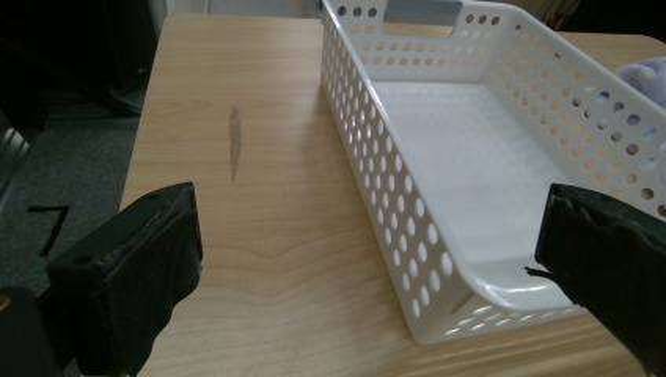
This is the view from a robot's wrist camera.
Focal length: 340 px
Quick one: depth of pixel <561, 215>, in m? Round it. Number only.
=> 0.08
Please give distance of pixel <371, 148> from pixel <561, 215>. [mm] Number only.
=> 142
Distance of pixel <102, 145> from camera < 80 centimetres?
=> no
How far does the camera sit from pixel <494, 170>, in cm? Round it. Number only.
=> 29
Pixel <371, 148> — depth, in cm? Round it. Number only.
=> 22
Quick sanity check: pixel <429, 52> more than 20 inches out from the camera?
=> no
